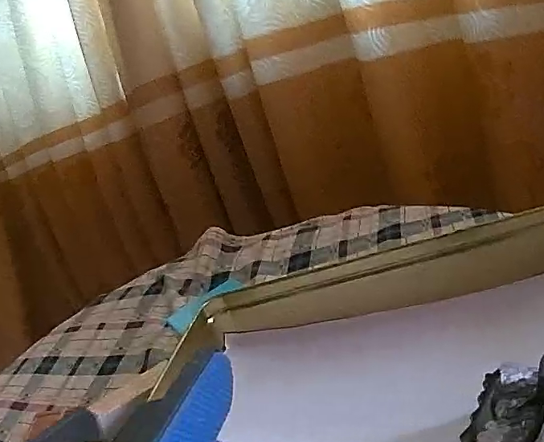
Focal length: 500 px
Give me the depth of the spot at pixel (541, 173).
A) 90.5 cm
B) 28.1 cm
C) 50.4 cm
C
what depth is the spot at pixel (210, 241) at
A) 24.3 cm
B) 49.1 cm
B
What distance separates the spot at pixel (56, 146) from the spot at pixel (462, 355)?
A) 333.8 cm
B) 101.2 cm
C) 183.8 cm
B
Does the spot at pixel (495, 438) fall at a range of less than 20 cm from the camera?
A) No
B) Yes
B
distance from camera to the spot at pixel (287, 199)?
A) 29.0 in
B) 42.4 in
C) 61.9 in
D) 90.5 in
A
